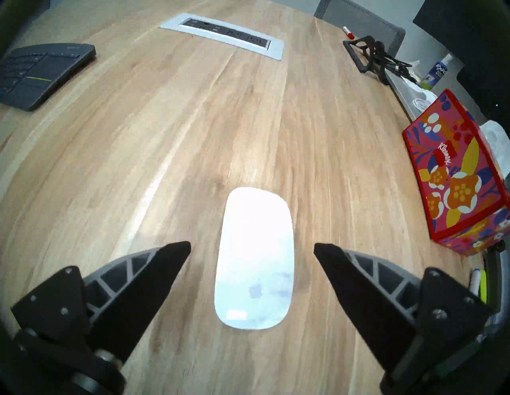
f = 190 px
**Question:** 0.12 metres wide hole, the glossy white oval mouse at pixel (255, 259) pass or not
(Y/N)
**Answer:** Y

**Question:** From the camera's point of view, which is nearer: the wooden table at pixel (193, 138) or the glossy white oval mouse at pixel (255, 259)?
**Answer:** the glossy white oval mouse

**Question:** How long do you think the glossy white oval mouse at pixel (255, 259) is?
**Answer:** around 11.8 centimetres

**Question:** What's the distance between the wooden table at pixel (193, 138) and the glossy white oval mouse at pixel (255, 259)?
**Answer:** around 13.7 centimetres

